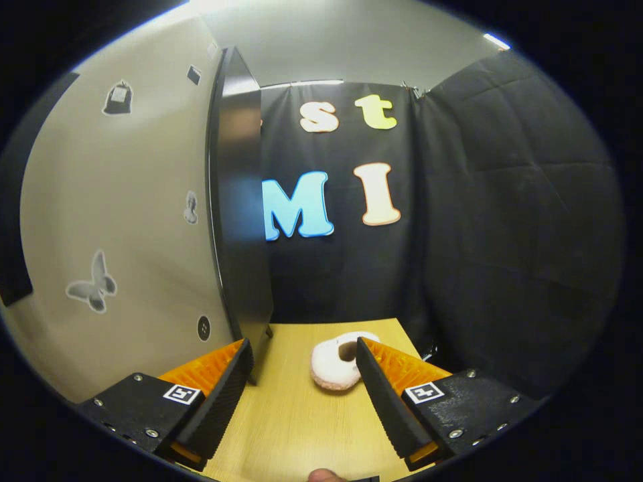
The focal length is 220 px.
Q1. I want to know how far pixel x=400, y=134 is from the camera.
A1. 91.8 centimetres

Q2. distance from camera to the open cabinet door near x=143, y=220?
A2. 15.2 centimetres

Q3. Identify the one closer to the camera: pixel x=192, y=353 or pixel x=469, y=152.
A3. pixel x=192, y=353

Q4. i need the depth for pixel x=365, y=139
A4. 92.6 centimetres

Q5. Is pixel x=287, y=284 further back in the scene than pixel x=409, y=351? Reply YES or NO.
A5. YES

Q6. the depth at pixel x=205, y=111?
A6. 25.1 centimetres

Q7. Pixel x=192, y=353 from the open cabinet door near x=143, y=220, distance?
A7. 19.5 centimetres

